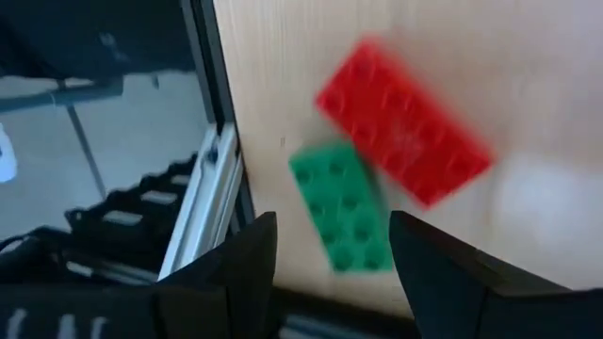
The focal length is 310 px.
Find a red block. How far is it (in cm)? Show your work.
Location: (399, 126)
Endpoints: (339, 69), (460, 186)
Apparent size = sqrt((460 - 339)^2 + (186 - 69)^2) = 168 px
Real size ≈ 6.4 cm
Depth = focal length * real size / apparent size = 310 * 6.4 / 168 = 11.8 cm
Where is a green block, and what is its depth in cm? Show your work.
Location: (346, 210)
Endpoints: (319, 147), (373, 271)
Apparent size = sqrt((373 - 319)^2 + (271 - 147)^2) = 135 px
Real size ≈ 6.6 cm
Depth = focal length * real size / apparent size = 310 * 6.6 / 135 = 15.2 cm
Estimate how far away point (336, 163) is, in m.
0.14
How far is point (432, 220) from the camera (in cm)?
13.3
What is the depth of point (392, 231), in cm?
10.3
